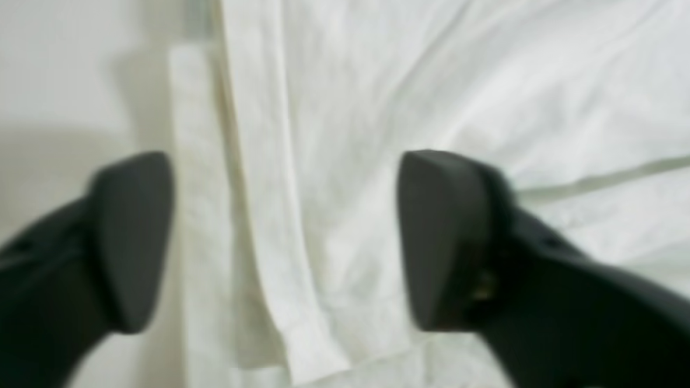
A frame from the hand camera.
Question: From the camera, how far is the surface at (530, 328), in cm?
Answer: Close to 7.8 centimeters.

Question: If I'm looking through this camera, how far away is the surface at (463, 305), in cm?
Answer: Around 8.6 centimeters.

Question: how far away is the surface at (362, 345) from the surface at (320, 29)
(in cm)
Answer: I get 14.8 centimeters.

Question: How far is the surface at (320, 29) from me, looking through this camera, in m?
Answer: 0.189 meters, roughly.

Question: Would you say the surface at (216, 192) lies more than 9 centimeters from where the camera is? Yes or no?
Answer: Yes

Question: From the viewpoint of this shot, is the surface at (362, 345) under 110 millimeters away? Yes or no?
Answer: No

